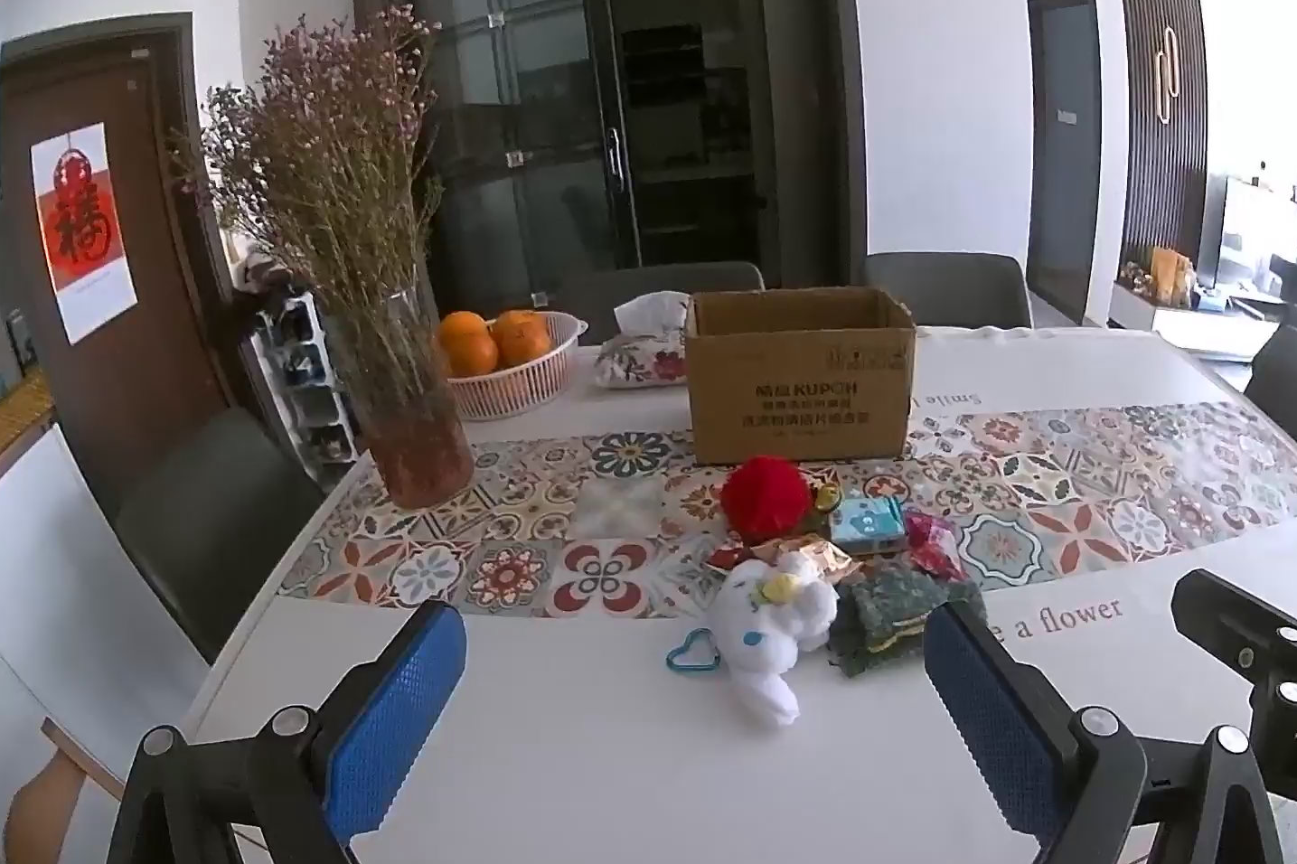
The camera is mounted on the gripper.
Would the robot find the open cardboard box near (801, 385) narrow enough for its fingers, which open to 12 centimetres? No.
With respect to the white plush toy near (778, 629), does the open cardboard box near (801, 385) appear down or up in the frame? up
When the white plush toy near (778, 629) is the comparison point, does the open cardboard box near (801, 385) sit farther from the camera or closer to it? farther
